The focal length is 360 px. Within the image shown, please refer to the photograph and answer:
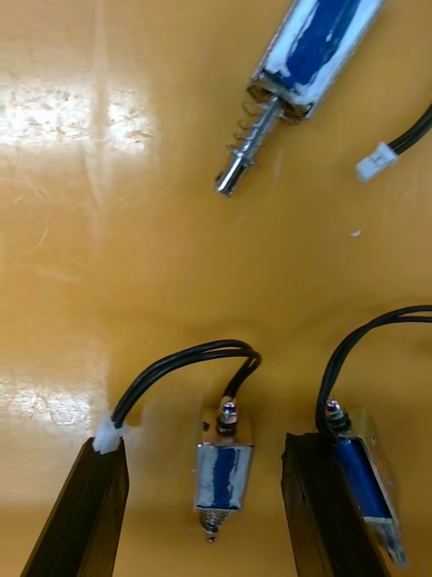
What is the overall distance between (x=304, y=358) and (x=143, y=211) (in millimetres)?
63

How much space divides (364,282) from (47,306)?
0.291 ft

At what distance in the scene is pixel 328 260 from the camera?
3.81 inches

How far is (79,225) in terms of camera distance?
91mm

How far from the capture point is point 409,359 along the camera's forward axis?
108mm

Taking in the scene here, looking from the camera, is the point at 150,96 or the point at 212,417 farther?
the point at 212,417

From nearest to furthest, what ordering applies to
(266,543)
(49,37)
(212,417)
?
(49,37), (212,417), (266,543)

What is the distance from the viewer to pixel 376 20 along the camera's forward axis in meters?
0.080

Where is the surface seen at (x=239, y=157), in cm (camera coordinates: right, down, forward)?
(0.7, -2.8, 8.1)

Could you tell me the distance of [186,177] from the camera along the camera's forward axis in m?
0.089

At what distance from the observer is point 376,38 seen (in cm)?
8.1

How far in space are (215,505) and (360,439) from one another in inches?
1.89

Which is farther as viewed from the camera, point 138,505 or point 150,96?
point 138,505

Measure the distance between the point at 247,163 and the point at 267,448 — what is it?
0.295 feet

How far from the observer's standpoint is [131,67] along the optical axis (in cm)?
8.1

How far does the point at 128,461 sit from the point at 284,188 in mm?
98

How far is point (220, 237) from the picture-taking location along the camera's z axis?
0.094 metres

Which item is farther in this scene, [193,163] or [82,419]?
[82,419]

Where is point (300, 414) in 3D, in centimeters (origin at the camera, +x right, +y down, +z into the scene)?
(3.0, 4.3, 11.2)

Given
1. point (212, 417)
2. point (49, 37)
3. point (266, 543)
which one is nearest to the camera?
point (49, 37)

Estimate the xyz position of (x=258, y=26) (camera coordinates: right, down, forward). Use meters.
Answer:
(0.012, -0.057, 0.079)

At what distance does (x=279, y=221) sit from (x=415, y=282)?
0.144 ft

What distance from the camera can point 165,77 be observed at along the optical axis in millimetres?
82
